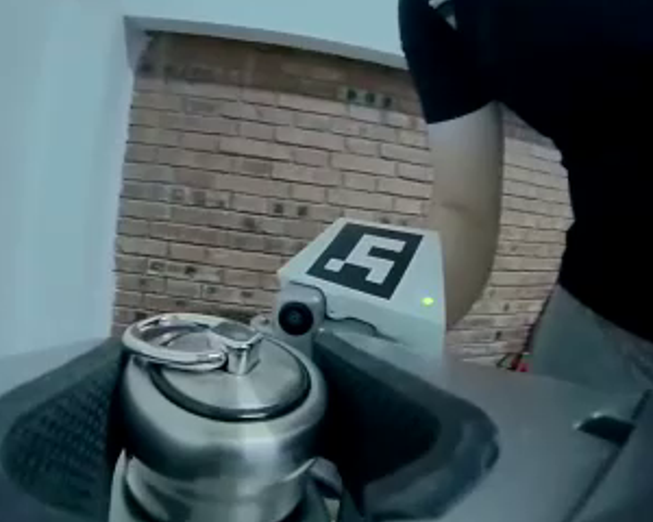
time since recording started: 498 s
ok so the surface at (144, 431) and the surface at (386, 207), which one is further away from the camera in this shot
The surface at (386, 207) lies farther out.
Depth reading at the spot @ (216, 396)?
The depth is 7.1 cm.
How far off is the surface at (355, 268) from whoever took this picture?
The camera is 18.2 cm from the surface at (355, 268).
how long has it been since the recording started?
it's been 498 seconds since the recording started.
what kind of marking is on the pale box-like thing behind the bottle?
it has a black and white square marker with a blocky pattern on it.
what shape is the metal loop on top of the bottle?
a rounded ring
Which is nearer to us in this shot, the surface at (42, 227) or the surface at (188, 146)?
The surface at (42, 227) sits closer.
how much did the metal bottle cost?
can't tell from the photo
